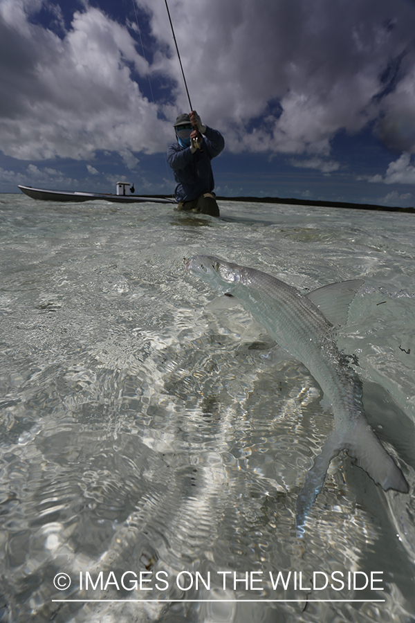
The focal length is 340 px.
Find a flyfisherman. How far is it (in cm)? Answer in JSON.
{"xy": [195, 164], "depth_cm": 367.0}
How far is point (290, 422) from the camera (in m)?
0.73
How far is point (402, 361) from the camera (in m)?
0.84
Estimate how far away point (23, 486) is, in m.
0.56
